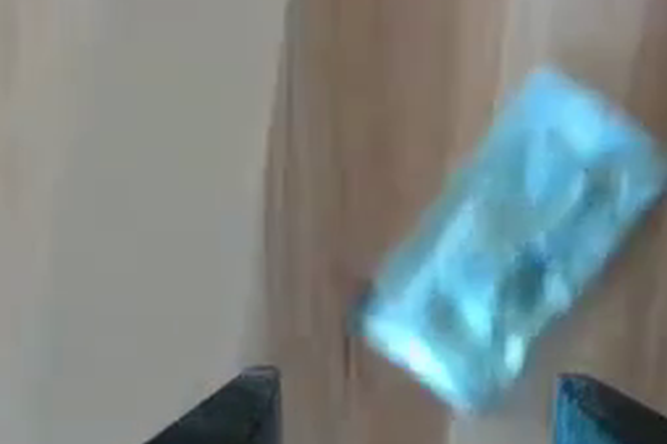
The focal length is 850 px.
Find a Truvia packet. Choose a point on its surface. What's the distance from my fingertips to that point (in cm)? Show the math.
Where the fingertips would meet: pixel (431, 419), depth ≈ 11.0 cm
Truvia packet: pixel (565, 174), depth ≈ 16.4 cm
Forward = object depth - fingertip depth = 16.4 - 11.0 = 5.4 cm
Right of the fingertips ≈ 3.1 cm
Down from the fingertips ≈ -3.7 cm
Distance = √(forward² + right² + down²) = √(5.4² + 3.1² + (-3.7)²) = 7.2 cm
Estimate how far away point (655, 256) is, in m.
0.17
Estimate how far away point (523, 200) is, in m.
0.17
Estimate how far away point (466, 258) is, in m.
0.17
